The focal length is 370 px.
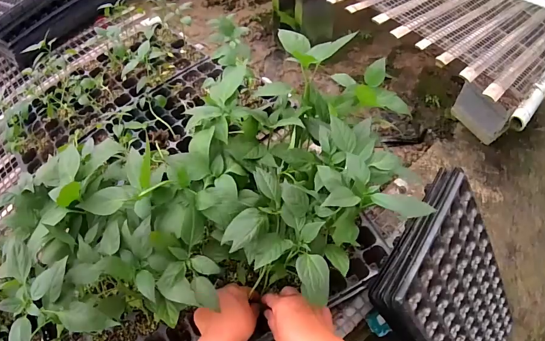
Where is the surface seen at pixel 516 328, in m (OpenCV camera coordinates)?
(0.693, 0.404, 0.812)

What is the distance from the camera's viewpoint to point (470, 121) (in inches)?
47.70

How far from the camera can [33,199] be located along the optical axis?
1.414 ft

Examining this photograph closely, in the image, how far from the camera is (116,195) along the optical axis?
42.7 centimetres

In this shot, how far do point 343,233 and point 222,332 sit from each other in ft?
0.645

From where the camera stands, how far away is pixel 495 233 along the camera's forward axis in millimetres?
1008

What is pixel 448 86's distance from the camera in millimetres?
1614

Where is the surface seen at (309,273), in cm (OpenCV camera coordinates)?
(4.1, 11.1, 39.4)

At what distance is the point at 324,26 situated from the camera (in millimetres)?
1590

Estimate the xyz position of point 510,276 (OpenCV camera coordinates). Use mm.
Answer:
(712, 280, 911)

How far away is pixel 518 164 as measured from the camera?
1157 millimetres

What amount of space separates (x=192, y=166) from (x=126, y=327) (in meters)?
0.310

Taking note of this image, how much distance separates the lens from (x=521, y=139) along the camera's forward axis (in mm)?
1246

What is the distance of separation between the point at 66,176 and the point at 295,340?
36.2 centimetres

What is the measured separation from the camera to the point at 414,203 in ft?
1.389
